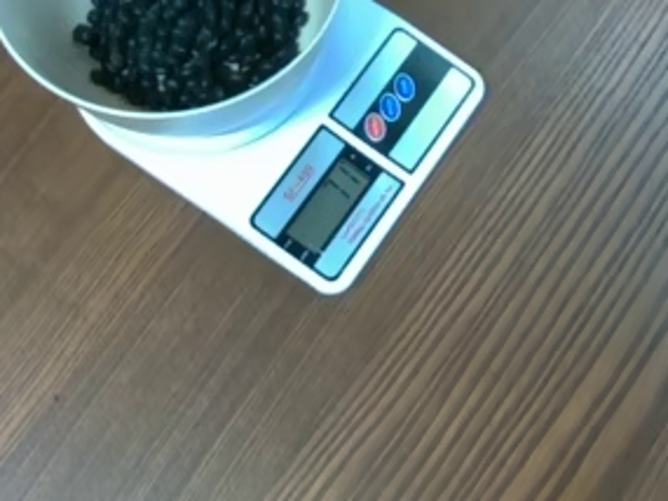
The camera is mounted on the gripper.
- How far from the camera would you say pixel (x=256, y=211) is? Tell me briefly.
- About 0.397 m.
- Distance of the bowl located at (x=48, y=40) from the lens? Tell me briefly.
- Approximately 0.377 m.
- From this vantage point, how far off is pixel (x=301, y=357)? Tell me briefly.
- 0.403 m.
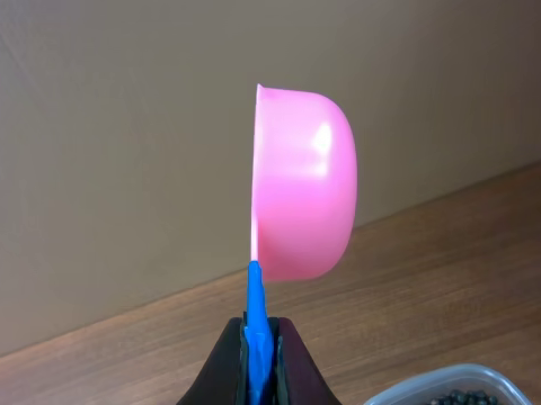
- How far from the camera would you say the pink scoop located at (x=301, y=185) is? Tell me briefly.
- About 0.112 m.
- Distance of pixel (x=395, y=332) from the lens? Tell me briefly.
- Approximately 0.481 m.
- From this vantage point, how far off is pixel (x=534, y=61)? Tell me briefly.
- 0.545 m.
